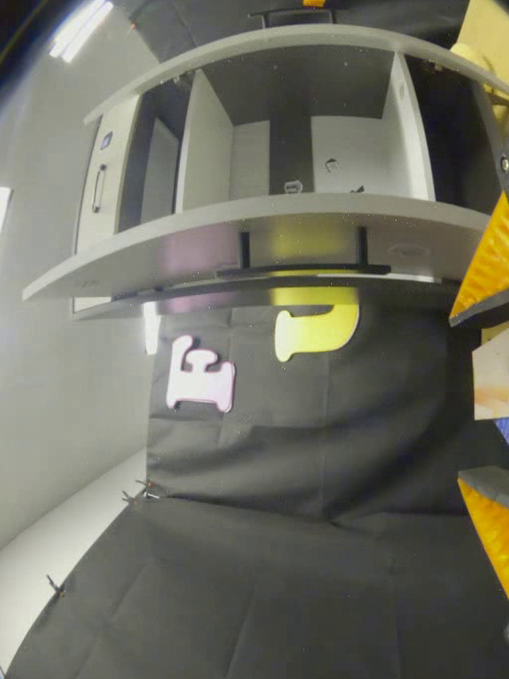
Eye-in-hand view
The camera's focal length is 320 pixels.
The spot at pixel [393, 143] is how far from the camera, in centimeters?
64.9 cm

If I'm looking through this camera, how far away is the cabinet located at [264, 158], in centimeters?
74.6 cm

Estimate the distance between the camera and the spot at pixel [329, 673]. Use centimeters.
33.1 cm

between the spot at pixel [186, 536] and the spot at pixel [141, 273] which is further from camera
the spot at pixel [186, 536]

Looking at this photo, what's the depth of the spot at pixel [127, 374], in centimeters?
281.9 cm

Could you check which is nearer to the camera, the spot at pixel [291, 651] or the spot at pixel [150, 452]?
the spot at pixel [291, 651]

